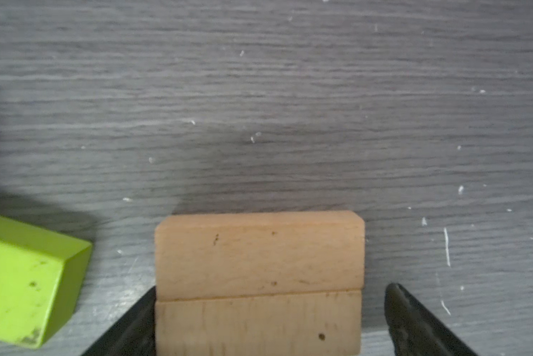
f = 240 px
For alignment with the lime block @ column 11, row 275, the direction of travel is left.
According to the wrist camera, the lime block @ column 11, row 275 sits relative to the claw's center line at 2cm up.
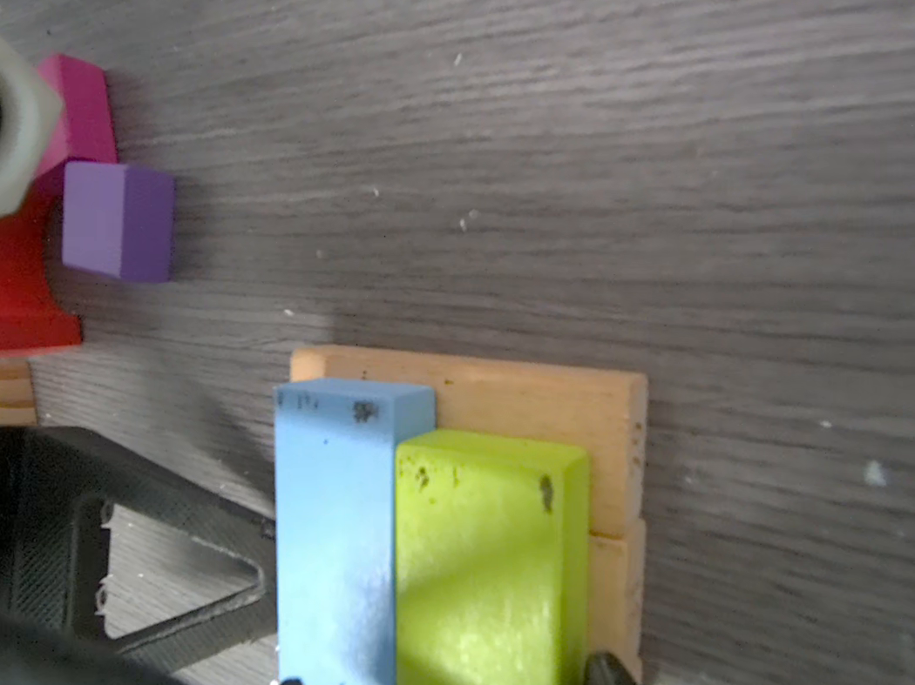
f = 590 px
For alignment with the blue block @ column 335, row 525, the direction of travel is left.
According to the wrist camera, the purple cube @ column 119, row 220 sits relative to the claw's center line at 4cm up.
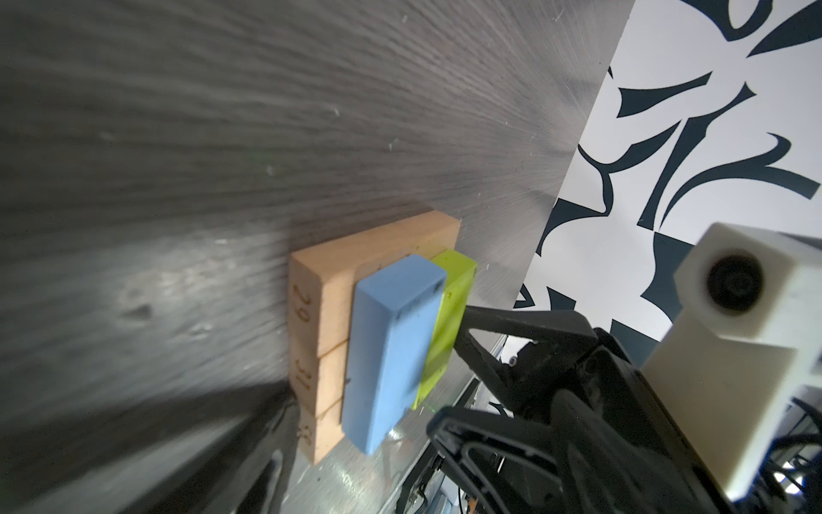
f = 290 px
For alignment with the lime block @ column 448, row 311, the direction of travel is right.
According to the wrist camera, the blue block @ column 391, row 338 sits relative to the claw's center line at 3cm up.
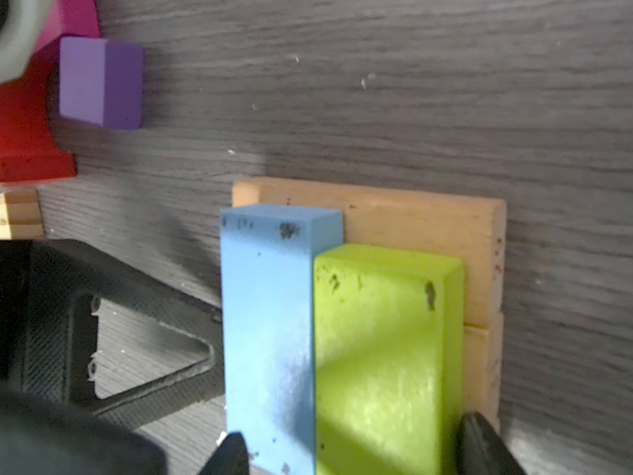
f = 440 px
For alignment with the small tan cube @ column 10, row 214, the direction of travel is left.
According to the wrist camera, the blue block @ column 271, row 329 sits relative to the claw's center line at 1cm up.
